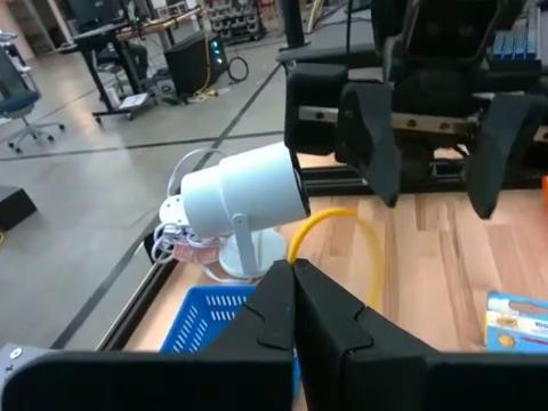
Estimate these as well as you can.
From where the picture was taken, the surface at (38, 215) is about 281.1 cm away.
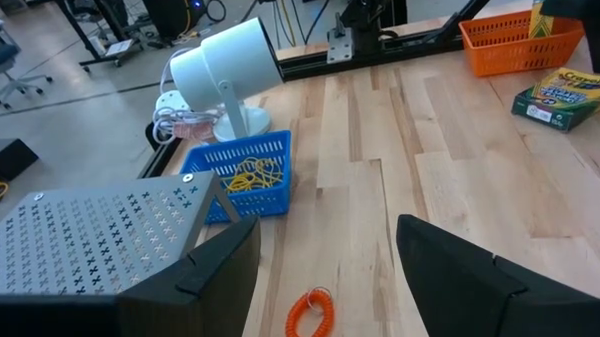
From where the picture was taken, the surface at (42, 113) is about 346.1 cm away.
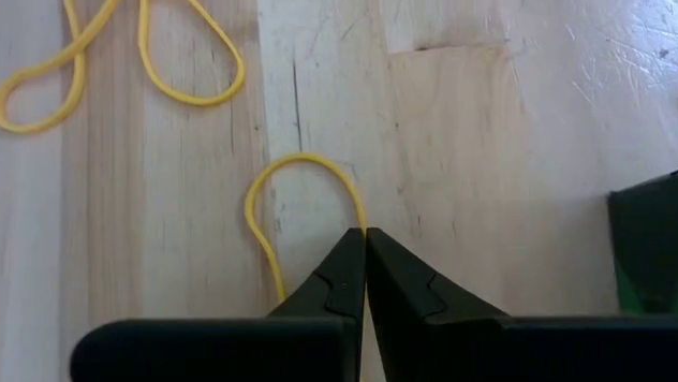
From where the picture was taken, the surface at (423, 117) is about 12.3 cm away.
